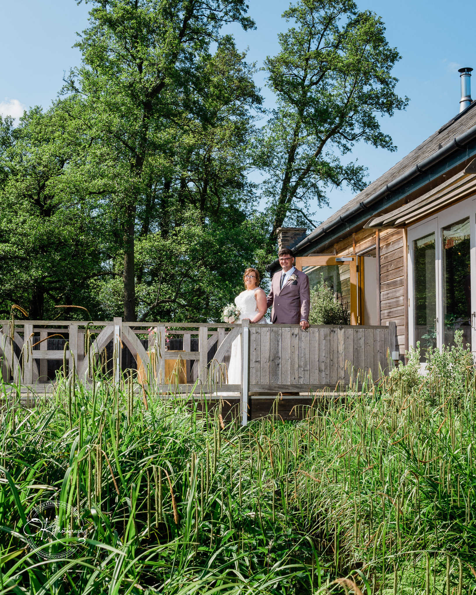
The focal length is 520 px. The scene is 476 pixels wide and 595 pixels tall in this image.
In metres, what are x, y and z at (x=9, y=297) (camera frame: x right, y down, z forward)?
(-7.14, 0.01, 16.14)

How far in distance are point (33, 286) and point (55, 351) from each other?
10.7 meters

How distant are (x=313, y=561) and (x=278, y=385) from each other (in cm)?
433

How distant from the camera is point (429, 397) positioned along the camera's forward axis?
452 centimetres

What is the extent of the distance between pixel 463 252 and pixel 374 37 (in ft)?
64.6

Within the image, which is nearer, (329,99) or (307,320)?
(307,320)

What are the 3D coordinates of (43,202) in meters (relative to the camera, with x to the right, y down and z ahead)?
(-6.86, -3.35, 18.22)

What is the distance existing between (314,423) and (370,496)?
3.60ft

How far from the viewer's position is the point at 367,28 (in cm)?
2189

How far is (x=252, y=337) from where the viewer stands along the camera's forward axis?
22.3ft

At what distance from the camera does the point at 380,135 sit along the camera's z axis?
2312cm

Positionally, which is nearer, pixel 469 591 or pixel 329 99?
pixel 469 591

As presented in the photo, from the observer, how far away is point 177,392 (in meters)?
4.73

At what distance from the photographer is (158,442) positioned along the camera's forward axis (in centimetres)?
272

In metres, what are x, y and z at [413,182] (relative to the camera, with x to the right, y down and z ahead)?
(2.31, -1.51, 6.82)

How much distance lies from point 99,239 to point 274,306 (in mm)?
10602

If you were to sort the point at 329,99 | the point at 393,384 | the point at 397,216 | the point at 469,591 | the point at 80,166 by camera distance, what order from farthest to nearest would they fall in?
1. the point at 329,99
2. the point at 80,166
3. the point at 397,216
4. the point at 393,384
5. the point at 469,591

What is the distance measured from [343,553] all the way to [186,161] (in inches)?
715

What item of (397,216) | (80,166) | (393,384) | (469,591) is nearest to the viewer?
(469,591)

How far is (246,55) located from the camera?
23.3m

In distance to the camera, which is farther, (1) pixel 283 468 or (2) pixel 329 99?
(2) pixel 329 99

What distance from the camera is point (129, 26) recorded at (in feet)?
57.1

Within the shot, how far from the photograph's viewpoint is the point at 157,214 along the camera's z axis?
66.9 feet
